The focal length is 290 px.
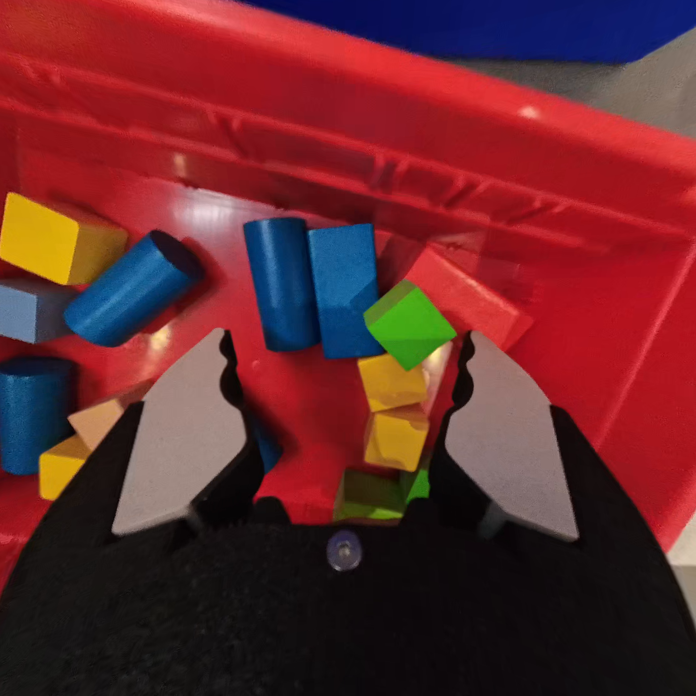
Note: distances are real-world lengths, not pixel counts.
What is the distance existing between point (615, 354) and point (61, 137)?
227 mm

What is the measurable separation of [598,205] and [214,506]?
0.406ft

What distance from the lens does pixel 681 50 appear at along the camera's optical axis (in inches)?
5.31

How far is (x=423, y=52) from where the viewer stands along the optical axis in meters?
0.127

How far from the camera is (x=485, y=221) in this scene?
10.9 cm

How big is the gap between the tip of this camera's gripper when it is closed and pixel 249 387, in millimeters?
78

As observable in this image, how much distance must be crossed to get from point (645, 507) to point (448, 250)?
0.418ft

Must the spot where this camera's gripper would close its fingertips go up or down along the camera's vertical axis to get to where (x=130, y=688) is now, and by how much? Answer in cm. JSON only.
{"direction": "down", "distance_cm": 5.2}

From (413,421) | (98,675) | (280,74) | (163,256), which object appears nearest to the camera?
(98,675)

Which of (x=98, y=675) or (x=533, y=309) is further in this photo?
(x=533, y=309)

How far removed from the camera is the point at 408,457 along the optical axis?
0.159 metres

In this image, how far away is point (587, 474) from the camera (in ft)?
0.216

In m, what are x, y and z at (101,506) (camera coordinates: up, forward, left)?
(-0.032, 0.059, 0.050)

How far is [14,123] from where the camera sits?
0.374 feet

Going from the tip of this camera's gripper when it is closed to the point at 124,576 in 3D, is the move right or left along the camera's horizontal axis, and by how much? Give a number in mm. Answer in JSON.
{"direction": "left", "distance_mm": 37}

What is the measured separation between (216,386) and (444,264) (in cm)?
10.3

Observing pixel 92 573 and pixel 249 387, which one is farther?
pixel 249 387

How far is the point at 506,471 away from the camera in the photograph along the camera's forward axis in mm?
66

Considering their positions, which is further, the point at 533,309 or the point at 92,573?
the point at 533,309

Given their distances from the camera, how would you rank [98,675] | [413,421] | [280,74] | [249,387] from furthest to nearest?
[249,387] > [413,421] > [280,74] > [98,675]

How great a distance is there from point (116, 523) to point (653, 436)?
14.1cm

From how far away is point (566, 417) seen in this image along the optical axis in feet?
0.263

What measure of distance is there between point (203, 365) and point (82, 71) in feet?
0.262

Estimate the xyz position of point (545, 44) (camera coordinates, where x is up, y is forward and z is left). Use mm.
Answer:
(124, 119, -81)

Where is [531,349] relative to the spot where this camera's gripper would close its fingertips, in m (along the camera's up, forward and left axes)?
(-0.011, -0.005, -0.088)

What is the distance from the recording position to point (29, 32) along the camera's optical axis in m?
0.062

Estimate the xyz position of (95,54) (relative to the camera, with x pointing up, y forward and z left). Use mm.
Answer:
(65, 64, 56)
